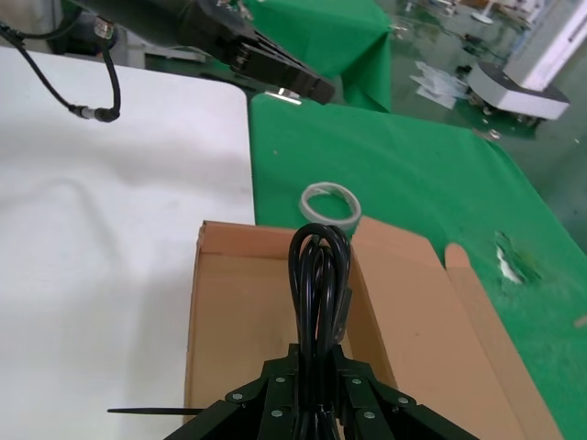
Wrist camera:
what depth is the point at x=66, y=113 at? 0.553 metres
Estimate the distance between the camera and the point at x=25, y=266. 0.371 metres
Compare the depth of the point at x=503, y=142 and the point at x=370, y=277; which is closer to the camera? The point at x=370, y=277
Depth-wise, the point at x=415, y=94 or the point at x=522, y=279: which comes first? The point at x=522, y=279
